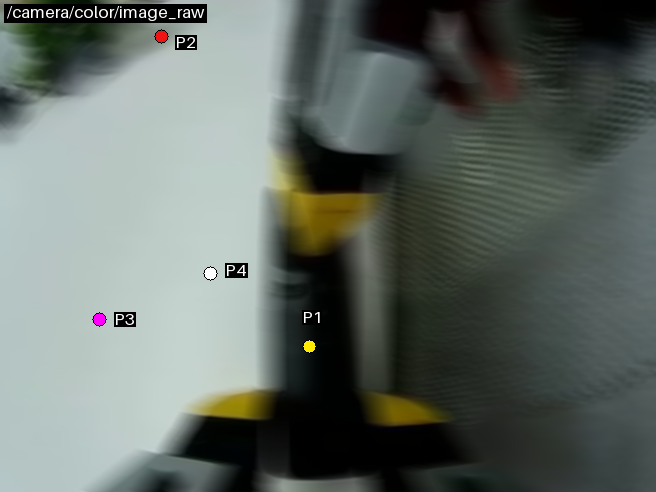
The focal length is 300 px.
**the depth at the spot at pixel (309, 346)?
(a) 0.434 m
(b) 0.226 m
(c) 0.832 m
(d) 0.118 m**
(d) 0.118 m

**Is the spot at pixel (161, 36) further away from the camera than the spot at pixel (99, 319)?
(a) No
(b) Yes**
(b) Yes

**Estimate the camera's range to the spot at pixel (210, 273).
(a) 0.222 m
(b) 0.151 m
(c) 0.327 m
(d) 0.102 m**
(b) 0.151 m

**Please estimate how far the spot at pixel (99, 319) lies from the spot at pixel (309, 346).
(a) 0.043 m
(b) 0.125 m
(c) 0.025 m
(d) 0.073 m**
(b) 0.125 m

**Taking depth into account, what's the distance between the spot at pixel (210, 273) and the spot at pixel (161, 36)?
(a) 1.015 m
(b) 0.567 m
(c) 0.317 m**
(b) 0.567 m

